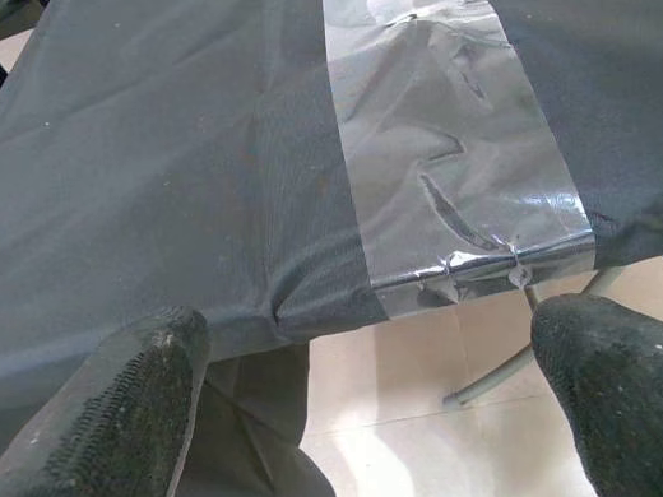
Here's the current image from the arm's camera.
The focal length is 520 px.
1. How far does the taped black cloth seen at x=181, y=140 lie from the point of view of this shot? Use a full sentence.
The estimated depth of the taped black cloth seen at x=181, y=140 from the camera is 265 mm.
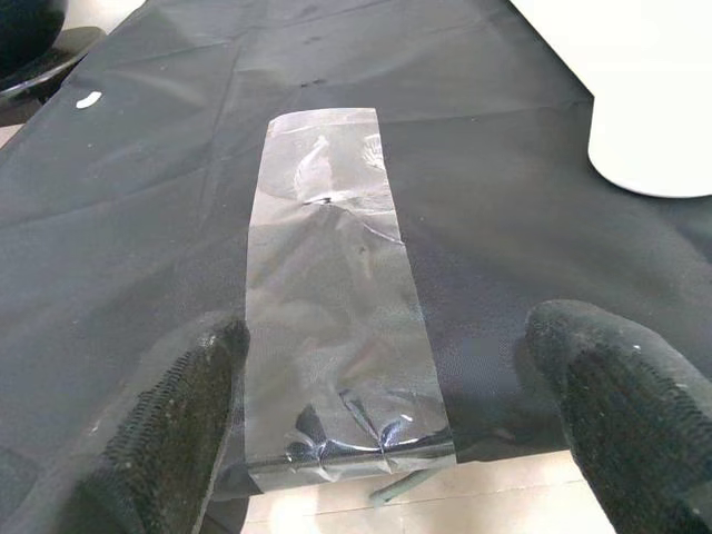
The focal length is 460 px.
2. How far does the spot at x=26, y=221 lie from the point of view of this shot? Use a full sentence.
The estimated depth of the spot at x=26, y=221 from the camera is 248 mm.
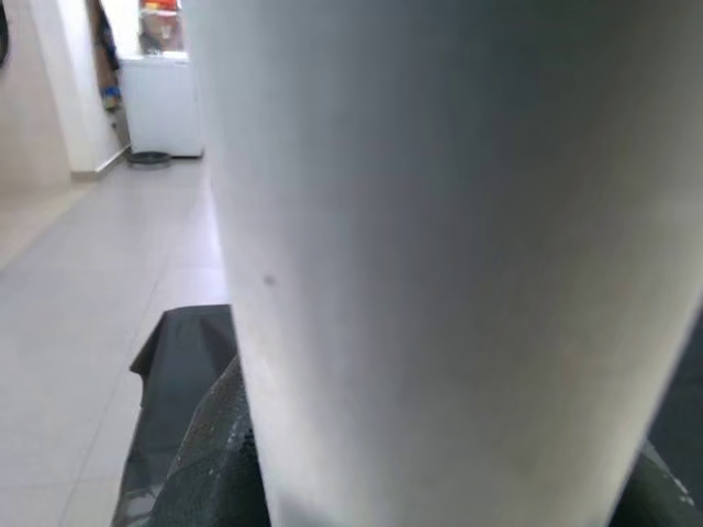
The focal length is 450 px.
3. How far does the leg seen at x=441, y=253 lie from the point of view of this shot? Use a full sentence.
The estimated depth of the leg seen at x=441, y=253 from the camera is 44 mm.
